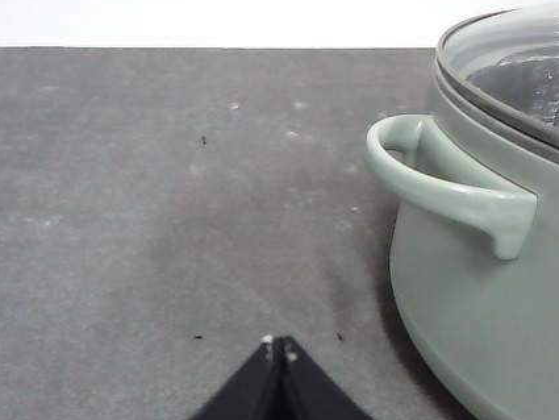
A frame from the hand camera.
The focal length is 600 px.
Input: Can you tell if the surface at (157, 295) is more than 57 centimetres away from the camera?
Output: No.
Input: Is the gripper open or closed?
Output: It appears closed.
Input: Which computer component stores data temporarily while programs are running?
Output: Random-access memory (RAM).
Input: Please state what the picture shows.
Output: The picture shows a pale green pot with a transparent lid on a grey surface, with the dark tips of a gripper at the bottom edge.
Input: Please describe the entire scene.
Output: A pale grey-green pot with a looped side handle and a clear, rimmed lid stands at the right, partly outside the frame. The rest of the view is mostly a mottled grey surface with a few small dark specks and pale marks, and a bright white area lies beyond its far edge. The dark tips of a gripper are visible at the bottom.
